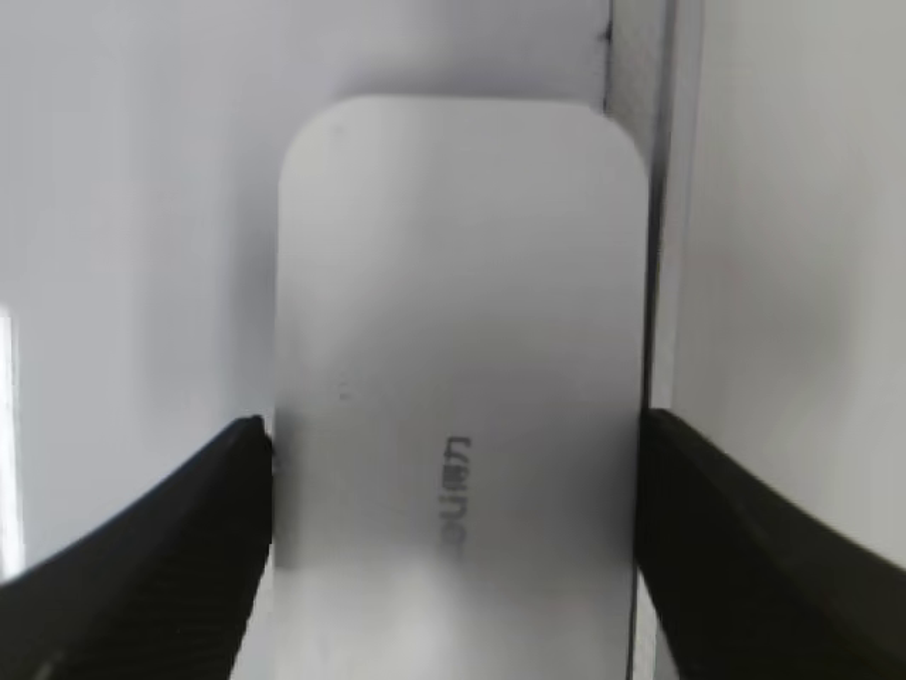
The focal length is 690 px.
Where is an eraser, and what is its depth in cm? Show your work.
Position in the image: (459, 326)
Opposite edges: (277, 385), (638, 392)
Apparent size = √((638 − 277)² + (392 − 385)²) = 361 px
True size ≈ 5.7 cm
Distance from the camera = focal length × true size / apparent size = 690 × 5.7 / 361 = 10.9 cm
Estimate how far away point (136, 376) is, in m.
0.154
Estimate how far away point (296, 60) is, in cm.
14.6
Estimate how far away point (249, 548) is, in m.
0.106
